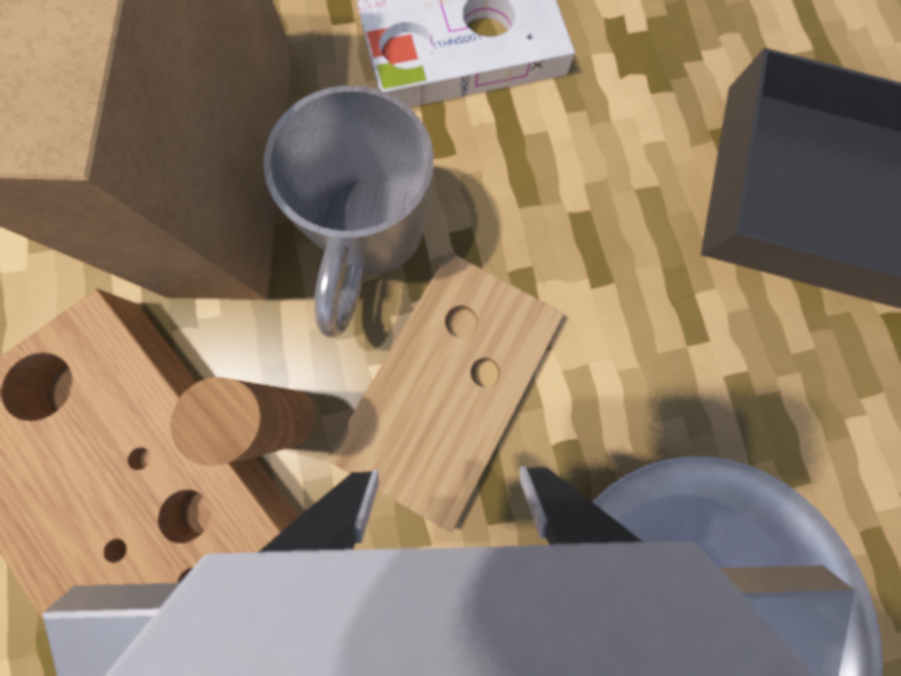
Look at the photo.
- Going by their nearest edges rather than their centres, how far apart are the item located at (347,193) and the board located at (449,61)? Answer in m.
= 0.044
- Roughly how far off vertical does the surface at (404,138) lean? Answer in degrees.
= 5
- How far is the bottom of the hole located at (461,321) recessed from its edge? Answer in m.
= 0.008
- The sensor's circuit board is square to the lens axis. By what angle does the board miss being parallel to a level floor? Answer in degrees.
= 11
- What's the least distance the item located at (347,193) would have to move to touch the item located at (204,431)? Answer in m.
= 0.031
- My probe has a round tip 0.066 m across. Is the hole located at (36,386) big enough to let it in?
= no
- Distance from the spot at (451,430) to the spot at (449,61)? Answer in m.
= 0.214
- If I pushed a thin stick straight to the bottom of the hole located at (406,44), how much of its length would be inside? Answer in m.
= 0.007
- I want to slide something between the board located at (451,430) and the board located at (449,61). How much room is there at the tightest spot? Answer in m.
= 0.102
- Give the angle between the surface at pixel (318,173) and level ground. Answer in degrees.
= 83
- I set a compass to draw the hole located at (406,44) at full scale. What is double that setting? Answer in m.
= 0.033
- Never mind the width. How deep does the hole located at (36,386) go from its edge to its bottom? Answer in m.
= 0.023
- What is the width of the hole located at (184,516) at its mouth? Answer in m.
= 0.023
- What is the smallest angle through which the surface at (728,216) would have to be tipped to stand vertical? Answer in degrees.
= 0
